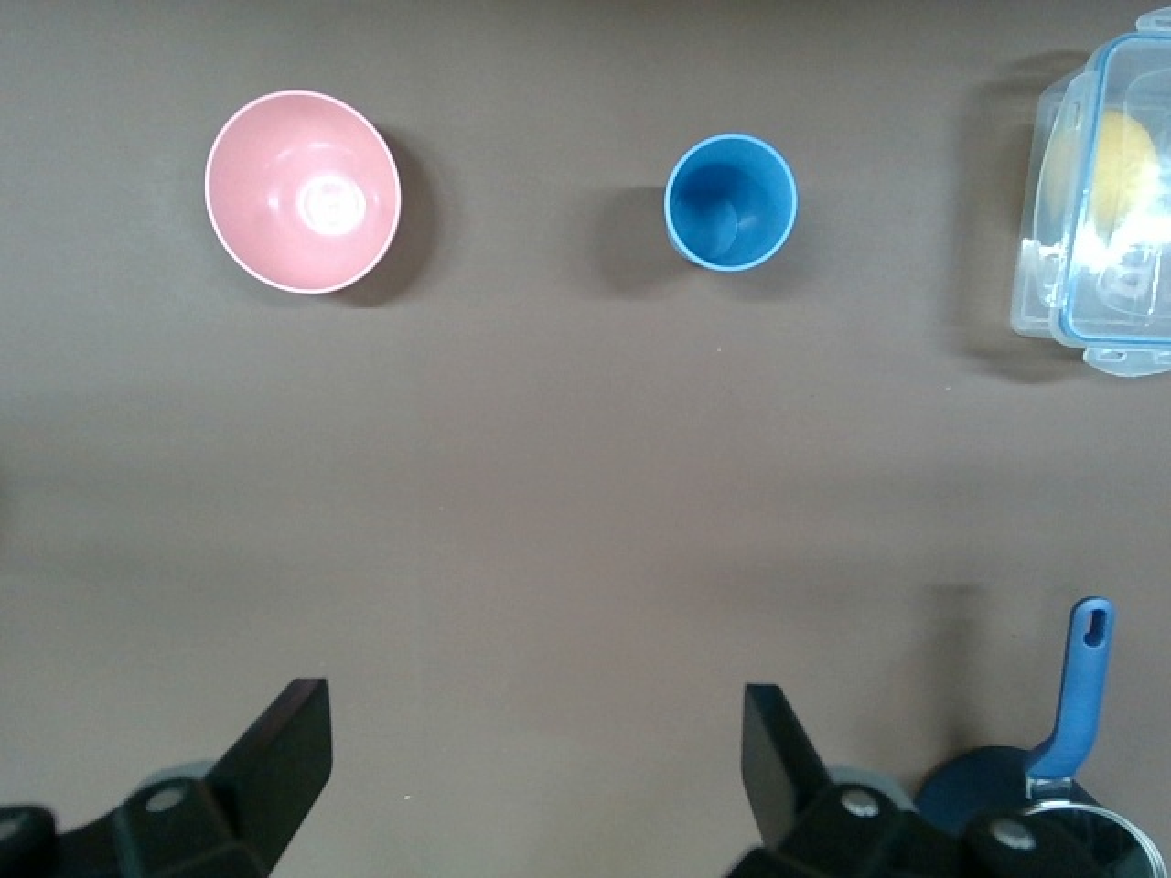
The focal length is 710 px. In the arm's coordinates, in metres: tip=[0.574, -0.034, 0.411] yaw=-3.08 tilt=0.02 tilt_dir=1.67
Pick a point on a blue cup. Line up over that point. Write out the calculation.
Blue cup: at (729, 202)
Spot straight below the gripper: (571, 444)
Offset right in the image ≈ 0.121 m
Offset up in the image ≈ 0.184 m
Image right, in the arm's axes = (cos(yaw), sin(yaw)) = (cos(-3.08), sin(-3.08)) = (-0.998, -0.062)
Image up, in the arm's axes = (-sin(yaw), cos(yaw)) = (0.062, -0.998)
Move = offset right * image right + offset up * image up = 0.121 * (-0.998, -0.062) + 0.184 * (0.062, -0.998) = (-0.109, -0.191) m
Goal = tip + move = (0.574, -0.034) + (-0.109, -0.191) = (0.465, -0.225) m
Distance to move = sqrt((-0.109)^2 + (-0.191)^2) = 0.220 m
Already lined up (within 0.02 m)? 0.220 >= 0.02, so no
